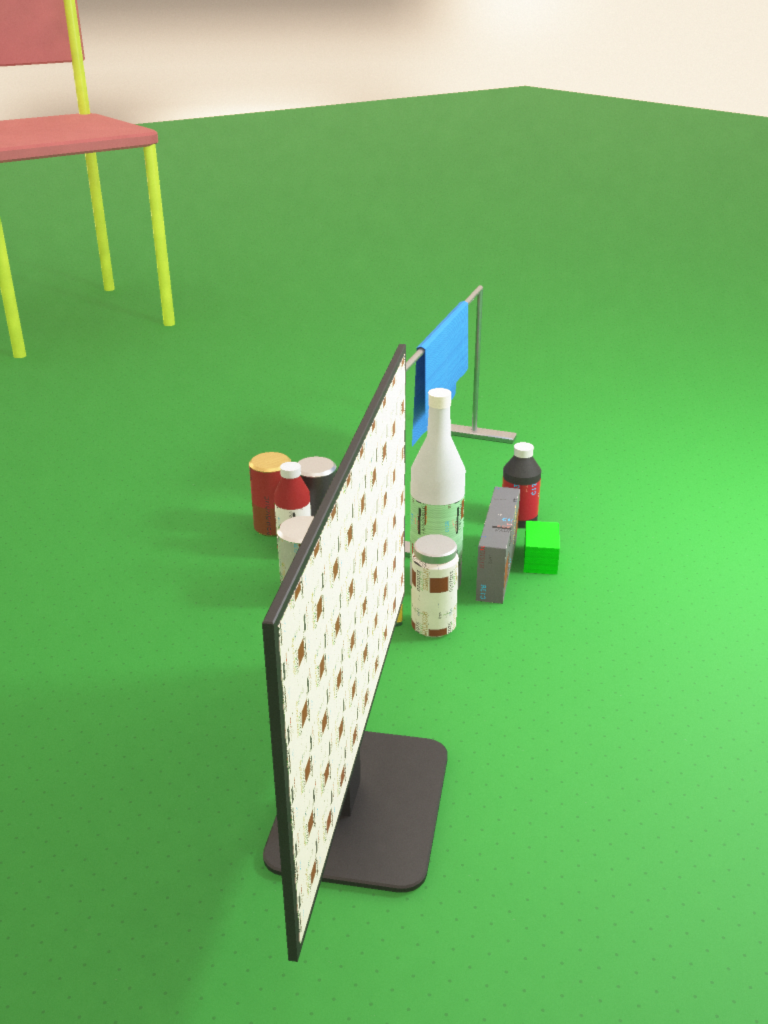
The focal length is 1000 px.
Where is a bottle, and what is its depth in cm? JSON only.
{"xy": [438, 481], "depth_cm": 136.8}
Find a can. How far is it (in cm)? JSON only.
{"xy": [265, 490], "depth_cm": 156.5}
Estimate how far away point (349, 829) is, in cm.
105.7
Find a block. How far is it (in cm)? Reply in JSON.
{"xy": [541, 547], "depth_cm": 148.6}
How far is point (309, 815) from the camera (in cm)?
81.4
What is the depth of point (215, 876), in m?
1.016
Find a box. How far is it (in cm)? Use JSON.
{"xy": [497, 545], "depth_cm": 140.2}
